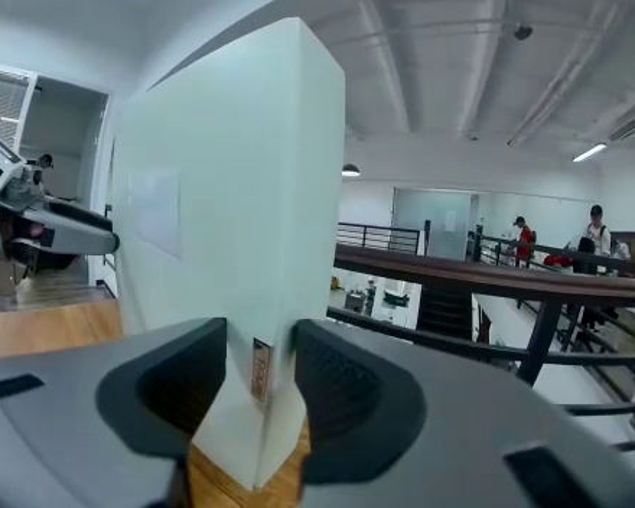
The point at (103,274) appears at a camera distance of one hundred eighty-one centimetres.
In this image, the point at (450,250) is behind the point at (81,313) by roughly five hundred sixty centimetres.
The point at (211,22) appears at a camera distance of eighty-three centimetres.
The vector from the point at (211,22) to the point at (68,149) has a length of four hundred eight centimetres.
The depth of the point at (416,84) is three hundred thirty centimetres.
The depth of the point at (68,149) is two hundred one centimetres.
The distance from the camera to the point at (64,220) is eleven centimetres.
